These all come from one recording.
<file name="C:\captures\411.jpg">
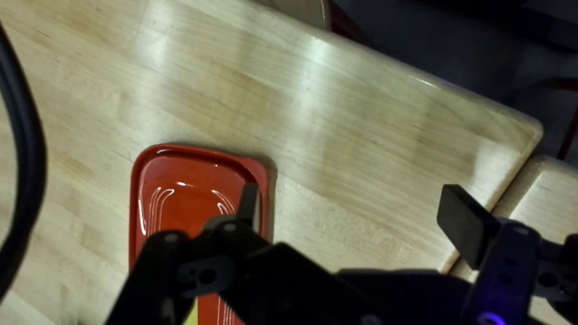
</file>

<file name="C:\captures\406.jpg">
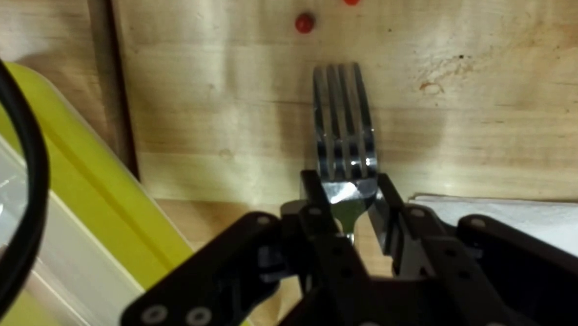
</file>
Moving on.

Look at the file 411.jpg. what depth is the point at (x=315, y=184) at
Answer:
22.7 cm
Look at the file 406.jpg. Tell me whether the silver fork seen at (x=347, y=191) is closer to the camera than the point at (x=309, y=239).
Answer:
No
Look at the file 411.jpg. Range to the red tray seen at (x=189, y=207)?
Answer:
25.0 cm
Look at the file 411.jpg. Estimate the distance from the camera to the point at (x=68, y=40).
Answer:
27.0 cm
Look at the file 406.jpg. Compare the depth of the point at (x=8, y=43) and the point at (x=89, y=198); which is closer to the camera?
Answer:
The point at (x=89, y=198)
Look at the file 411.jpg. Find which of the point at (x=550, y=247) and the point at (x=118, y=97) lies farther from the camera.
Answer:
The point at (x=118, y=97)
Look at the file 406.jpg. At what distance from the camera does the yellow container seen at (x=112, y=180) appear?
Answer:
15.0 cm
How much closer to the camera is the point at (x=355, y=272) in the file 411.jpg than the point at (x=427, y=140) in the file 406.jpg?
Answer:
7.1 cm
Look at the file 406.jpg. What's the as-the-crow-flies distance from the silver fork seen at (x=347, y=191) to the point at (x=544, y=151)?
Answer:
9.3 cm
